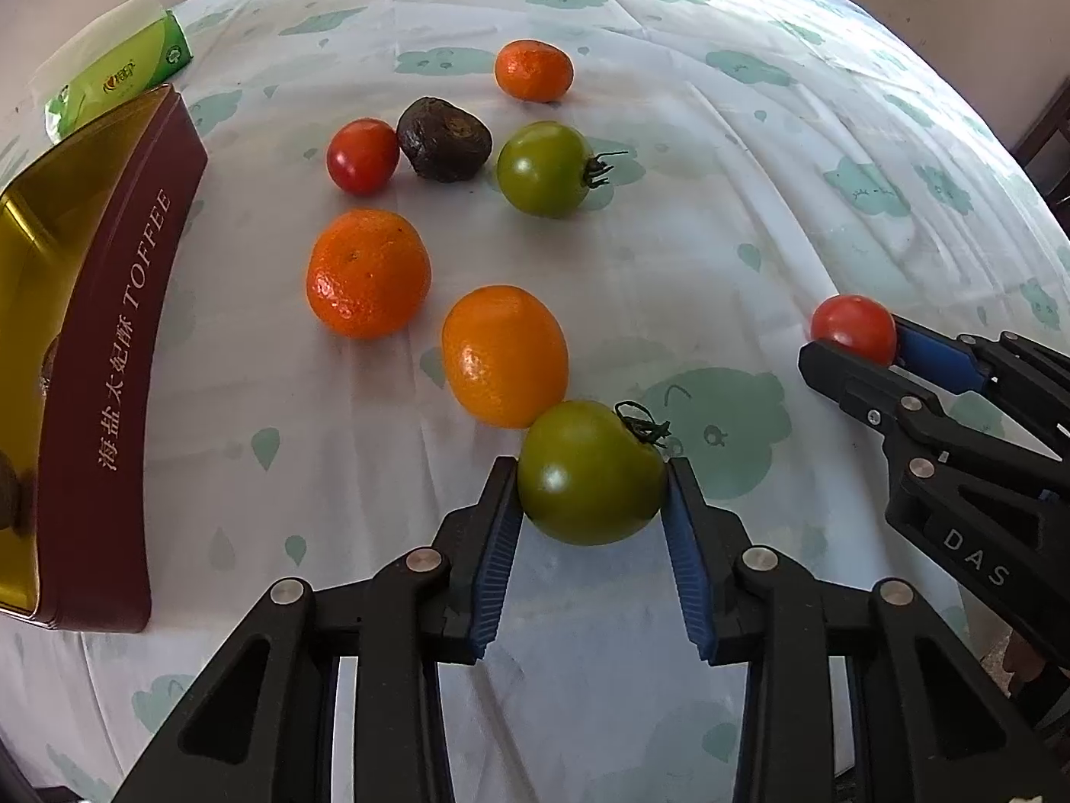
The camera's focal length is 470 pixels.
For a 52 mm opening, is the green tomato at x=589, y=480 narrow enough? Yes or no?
Yes.
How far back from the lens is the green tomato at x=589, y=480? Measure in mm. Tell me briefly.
Close to 101 mm.
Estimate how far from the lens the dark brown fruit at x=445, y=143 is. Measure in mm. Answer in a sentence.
The camera is 159 mm from the dark brown fruit at x=445, y=143.
